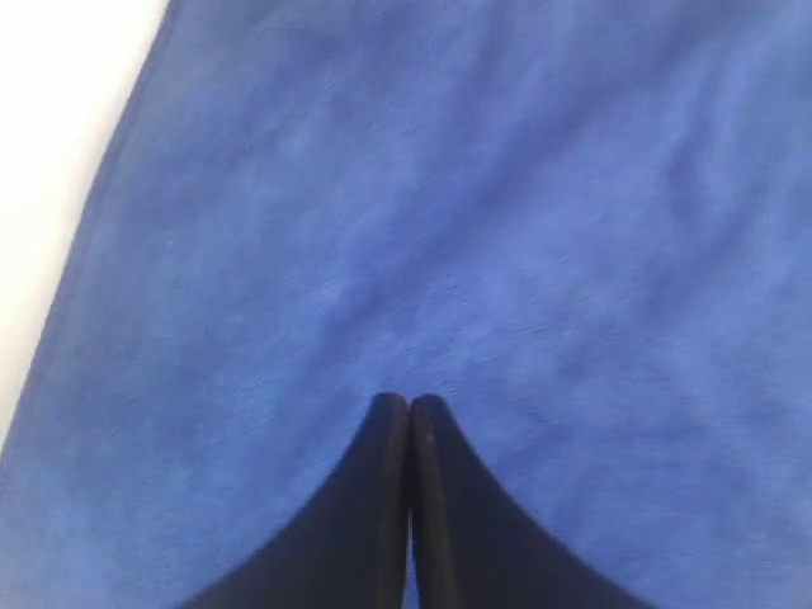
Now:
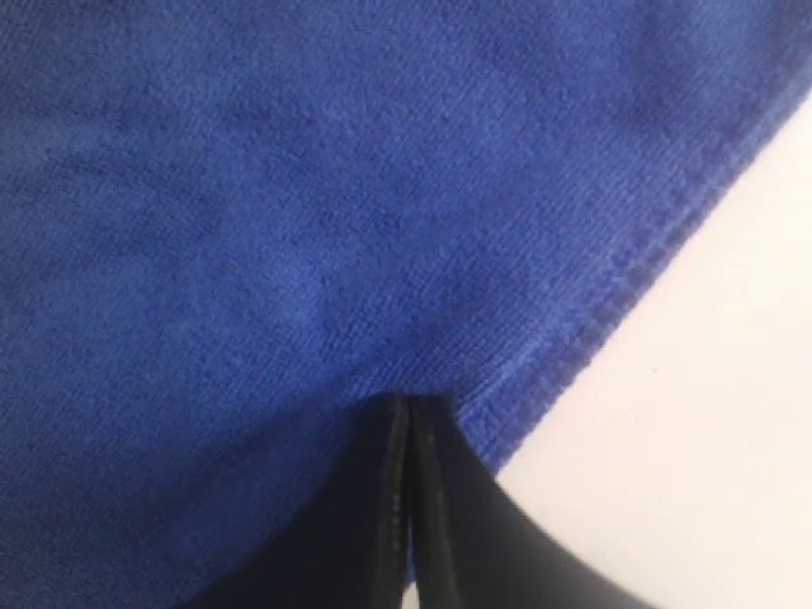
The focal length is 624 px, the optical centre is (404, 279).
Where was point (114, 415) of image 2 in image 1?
out of view
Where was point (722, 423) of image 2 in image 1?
out of view
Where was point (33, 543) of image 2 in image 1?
out of view
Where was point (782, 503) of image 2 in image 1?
out of view
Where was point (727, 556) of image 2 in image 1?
out of view
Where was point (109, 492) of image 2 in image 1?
out of view
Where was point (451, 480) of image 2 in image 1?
on the gripper
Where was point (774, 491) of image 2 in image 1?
out of view
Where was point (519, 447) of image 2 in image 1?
out of view
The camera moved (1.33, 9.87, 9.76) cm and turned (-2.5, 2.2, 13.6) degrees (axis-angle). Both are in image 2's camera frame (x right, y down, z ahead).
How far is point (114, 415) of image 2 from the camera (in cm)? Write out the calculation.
In image 1: out of view, so can't triangulate
Depth by eye ≈ 11.5 cm
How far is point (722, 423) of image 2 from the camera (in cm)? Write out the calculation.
In image 1: out of view, so can't triangulate
Depth by eye ≈ 12.0 cm
